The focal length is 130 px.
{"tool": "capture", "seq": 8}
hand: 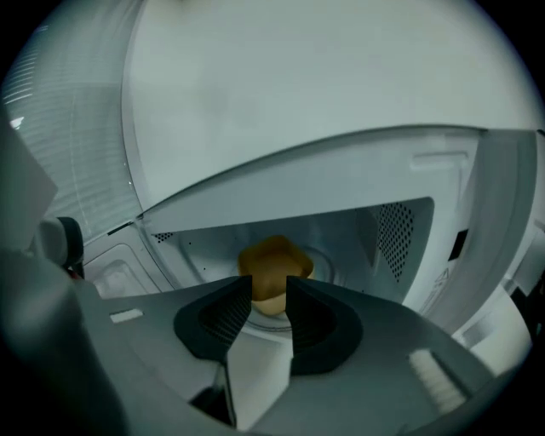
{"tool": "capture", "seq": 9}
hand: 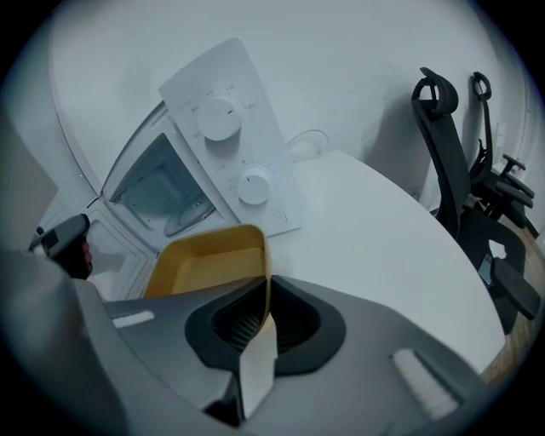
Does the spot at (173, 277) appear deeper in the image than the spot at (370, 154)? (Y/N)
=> N
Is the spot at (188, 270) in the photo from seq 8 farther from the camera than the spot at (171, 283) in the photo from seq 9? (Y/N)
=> Y
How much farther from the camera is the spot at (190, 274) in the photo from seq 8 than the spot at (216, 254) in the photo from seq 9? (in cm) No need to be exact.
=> 5
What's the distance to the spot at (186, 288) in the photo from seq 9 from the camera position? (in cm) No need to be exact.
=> 15
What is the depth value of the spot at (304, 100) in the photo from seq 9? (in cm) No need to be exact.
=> 35
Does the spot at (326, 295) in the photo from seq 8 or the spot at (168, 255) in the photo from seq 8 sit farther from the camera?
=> spot at (168, 255) in the photo from seq 8
